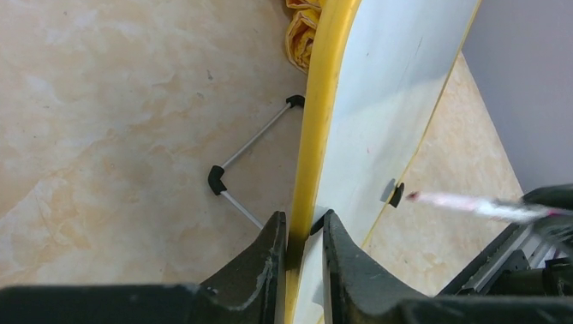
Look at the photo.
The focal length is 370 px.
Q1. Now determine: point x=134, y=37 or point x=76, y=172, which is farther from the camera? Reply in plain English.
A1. Ranking point x=134, y=37 and point x=76, y=172 by depth, the farther comes out as point x=134, y=37.

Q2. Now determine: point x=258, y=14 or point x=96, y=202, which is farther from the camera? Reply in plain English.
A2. Ranking point x=258, y=14 and point x=96, y=202 by depth, the farther comes out as point x=258, y=14.

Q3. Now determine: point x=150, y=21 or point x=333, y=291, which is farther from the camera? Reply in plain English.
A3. Ranking point x=150, y=21 and point x=333, y=291 by depth, the farther comes out as point x=150, y=21.

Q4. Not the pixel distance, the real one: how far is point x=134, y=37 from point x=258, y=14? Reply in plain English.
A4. The distance of point x=134, y=37 from point x=258, y=14 is about 15.1 centimeters.

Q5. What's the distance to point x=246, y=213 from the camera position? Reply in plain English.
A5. From the lens, point x=246, y=213 is about 32.5 centimeters away.

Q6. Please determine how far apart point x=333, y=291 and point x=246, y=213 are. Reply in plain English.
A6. A straight line from point x=333, y=291 to point x=246, y=213 would be 24.7 centimeters long.

